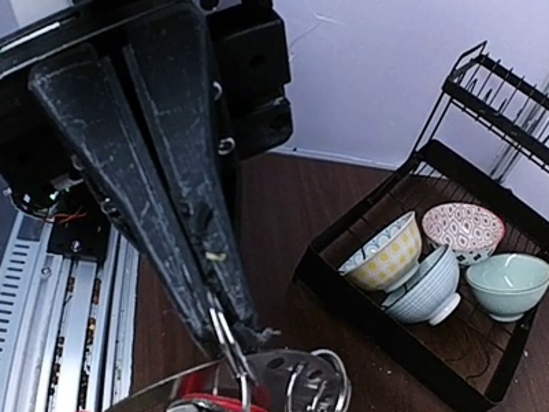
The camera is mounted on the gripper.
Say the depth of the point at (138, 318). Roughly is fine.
Approximately 19 in.
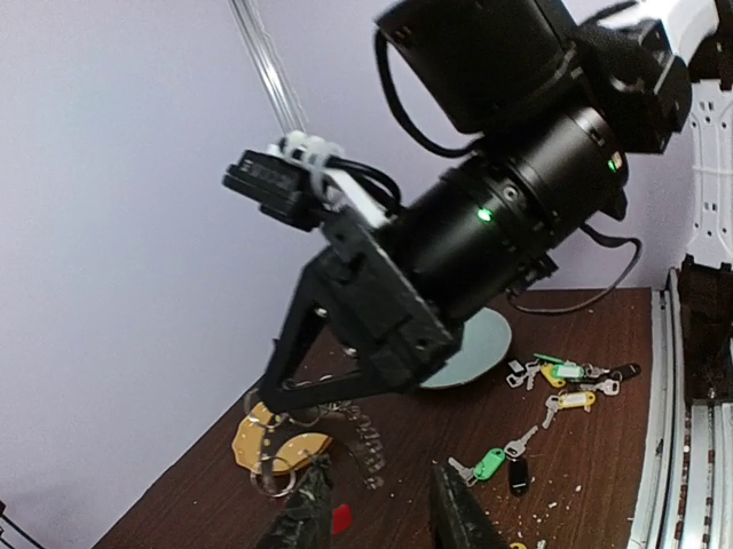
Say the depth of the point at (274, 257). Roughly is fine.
Approximately 32 in.
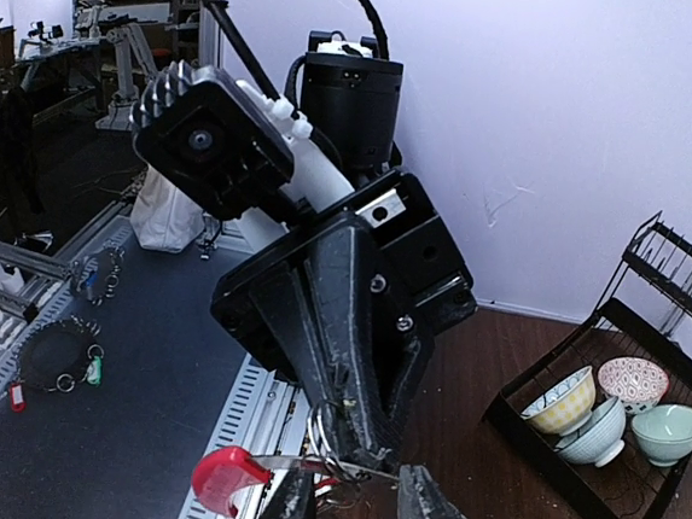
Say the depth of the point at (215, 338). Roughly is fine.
Approximately 23 in.
